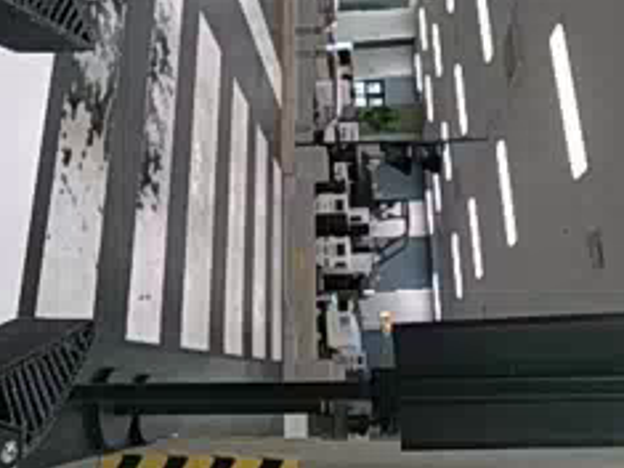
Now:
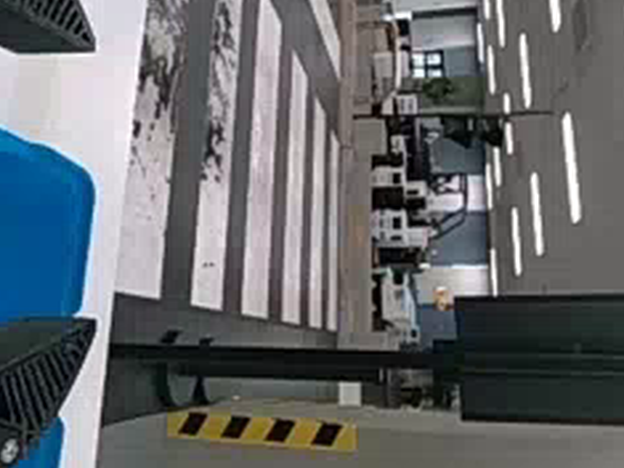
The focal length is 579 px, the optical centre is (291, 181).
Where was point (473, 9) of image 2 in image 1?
[411, 40]
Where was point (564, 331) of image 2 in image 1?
[498, 354]
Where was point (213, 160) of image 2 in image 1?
[150, 189]
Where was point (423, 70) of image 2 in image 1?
[364, 99]
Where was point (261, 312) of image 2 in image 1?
[202, 344]
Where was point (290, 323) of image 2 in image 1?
[233, 354]
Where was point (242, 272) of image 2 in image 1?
[182, 304]
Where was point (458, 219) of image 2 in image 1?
[400, 244]
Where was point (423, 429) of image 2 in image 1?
[363, 461]
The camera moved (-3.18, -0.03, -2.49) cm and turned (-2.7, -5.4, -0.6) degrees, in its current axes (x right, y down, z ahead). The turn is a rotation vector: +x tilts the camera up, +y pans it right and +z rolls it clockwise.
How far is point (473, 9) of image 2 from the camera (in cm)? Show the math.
Same point in image 1: (411, 40)
Lens distortion: small
With the camera's turn undone = (411, 40) rotated by (2.7, 5.4, 0.6) degrees = (473, 8)
Disparity in y = 8 - 9 = -1 px, too small to triangulate
Estimated depth ≈ 700.6 cm
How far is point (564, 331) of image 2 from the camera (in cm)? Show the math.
Same point in image 1: (498, 354)
Lens distortion: small
With the camera's turn undone = (498, 354) rotated by (2.7, 5.4, 0.6) degrees = (557, 333)
Disparity in x = 557 - 564 = -7 px, too small to triangulate
Estimated depth ≈ 153.9 cm
